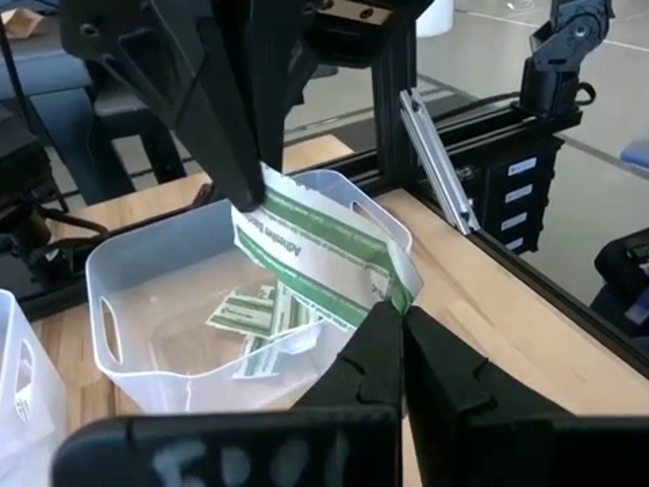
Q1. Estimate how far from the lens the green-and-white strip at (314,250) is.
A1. The camera is 4.6 inches from the green-and-white strip at (314,250).

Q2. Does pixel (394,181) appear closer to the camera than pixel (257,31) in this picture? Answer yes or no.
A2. No

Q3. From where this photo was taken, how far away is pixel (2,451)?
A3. Pixel (2,451) sits about 8.5 inches away.

